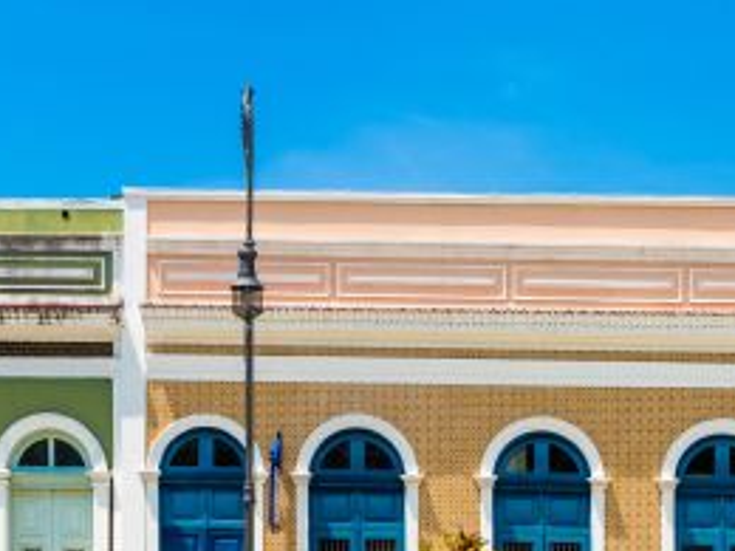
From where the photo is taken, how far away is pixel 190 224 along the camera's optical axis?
61.7 feet

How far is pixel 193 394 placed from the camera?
730 inches

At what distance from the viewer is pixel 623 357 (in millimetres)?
18466

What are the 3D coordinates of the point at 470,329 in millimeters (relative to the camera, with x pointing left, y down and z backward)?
(-1164, 605, -18394)

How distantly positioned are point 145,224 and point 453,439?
430 centimetres

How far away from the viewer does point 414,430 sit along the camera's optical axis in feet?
60.7

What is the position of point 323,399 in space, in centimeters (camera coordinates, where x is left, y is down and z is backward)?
(50, 141, -1854)

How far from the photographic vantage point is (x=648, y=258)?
1852 cm

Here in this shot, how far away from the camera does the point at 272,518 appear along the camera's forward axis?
18.3 m

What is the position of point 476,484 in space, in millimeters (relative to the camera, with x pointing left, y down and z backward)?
(-1230, 2363, -18481)

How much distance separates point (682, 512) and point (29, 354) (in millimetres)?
7636

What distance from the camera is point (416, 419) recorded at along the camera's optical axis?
18511 mm

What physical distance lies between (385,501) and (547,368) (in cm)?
236

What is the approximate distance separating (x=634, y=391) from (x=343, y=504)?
11.6 ft

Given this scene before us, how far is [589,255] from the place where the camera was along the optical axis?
18517 mm

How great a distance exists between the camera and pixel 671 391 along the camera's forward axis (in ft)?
60.6

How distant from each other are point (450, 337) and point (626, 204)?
254 centimetres

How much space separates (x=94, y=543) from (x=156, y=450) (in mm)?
1328
